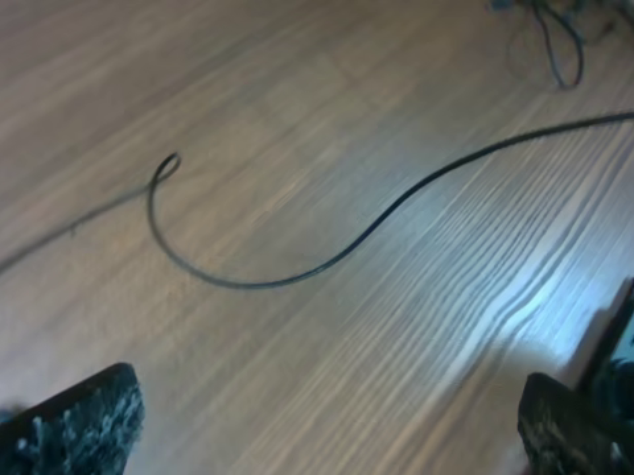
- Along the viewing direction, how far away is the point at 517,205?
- Around 48.0 cm.
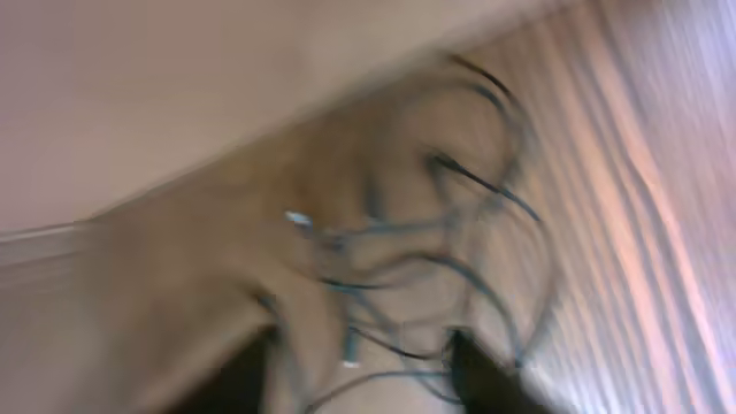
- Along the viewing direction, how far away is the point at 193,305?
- Around 44.8 cm.
